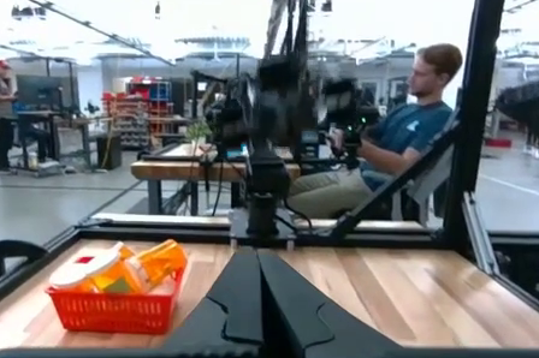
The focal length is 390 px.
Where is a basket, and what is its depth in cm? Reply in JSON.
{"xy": [99, 312], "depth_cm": 45.2}
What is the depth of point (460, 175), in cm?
69.9
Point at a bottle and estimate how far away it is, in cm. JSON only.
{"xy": [158, 261], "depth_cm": 48.9}
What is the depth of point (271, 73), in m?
0.526
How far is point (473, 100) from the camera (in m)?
0.661
